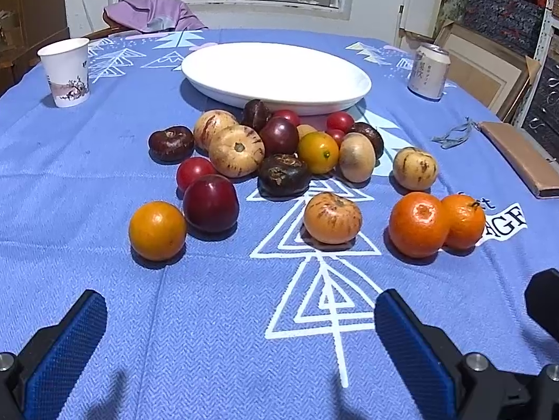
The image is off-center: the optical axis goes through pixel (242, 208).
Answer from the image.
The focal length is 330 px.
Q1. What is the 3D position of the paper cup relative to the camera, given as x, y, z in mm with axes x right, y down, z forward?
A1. (-227, -160, 360)

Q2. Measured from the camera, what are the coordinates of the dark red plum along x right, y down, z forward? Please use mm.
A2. (-18, 1, 210)

